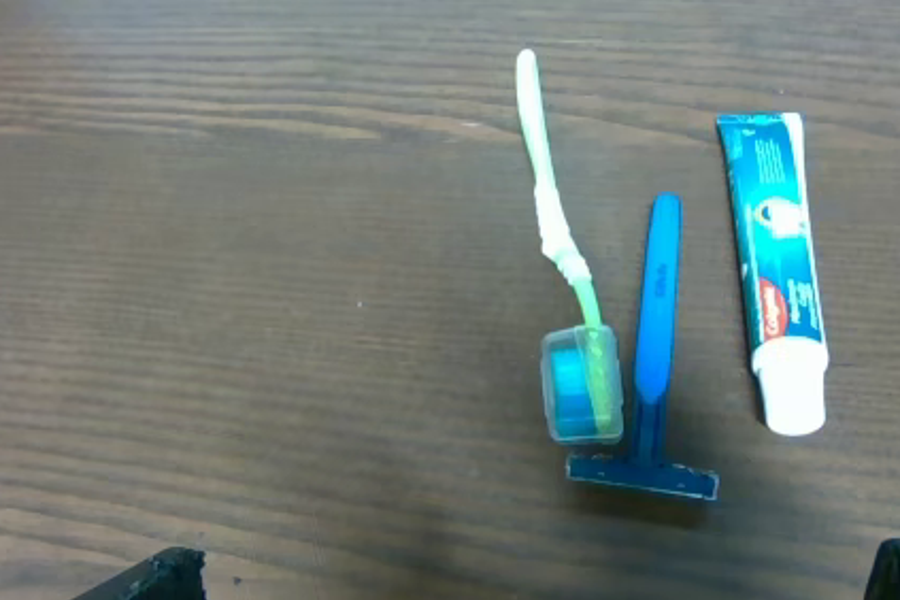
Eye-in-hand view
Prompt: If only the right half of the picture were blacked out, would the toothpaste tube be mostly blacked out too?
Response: Yes.

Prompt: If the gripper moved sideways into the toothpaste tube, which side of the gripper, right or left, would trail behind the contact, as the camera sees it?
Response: Left.

